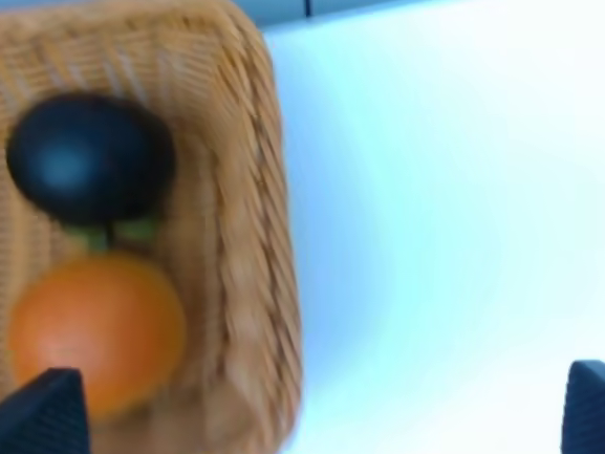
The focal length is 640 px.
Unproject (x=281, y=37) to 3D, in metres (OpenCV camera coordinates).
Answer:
(-0.012, -0.106, 0.358)

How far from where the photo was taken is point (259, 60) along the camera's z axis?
0.893ft

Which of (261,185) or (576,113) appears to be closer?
(261,185)

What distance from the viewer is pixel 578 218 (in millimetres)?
322

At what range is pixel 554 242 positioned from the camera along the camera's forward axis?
32.0 cm

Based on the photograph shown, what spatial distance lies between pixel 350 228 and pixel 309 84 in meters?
0.083

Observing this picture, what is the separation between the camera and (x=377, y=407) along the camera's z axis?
1.004 ft

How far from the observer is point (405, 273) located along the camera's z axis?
0.319 m

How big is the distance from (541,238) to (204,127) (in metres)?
0.180

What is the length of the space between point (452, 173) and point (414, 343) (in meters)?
0.089

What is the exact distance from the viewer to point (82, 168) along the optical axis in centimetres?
27.1

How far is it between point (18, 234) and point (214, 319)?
0.370 ft

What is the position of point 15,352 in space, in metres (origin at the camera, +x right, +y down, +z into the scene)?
(-0.115, 0.050, 0.259)

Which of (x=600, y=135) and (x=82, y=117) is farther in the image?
(x=600, y=135)

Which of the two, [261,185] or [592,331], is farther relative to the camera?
[592,331]

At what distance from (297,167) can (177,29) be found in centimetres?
9.2

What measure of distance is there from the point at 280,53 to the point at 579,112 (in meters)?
0.161

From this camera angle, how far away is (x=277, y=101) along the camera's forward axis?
0.879ft

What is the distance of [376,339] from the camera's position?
0.313 m

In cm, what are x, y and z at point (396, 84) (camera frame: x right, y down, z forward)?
(5.0, -7.6, 34.1)

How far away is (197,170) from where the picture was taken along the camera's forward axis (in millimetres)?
338
